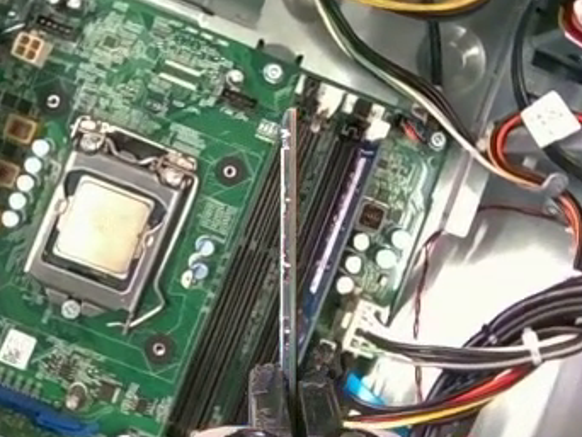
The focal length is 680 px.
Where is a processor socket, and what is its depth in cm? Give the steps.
Location: (118, 211)
Endpoints: (81, 302), (142, 138)
Size in pixels = √((142 − 81)² + (302 − 138)²) = 175 px
Physical size ≈ 6.8 cm
Depth = focal length × physical size / size in pixels = 680 × 6.8 / 175 = 26.4 cm
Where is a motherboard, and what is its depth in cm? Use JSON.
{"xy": [26, 284], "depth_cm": 26.4}
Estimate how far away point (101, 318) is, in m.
0.264
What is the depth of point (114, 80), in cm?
26.9
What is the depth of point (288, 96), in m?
0.273
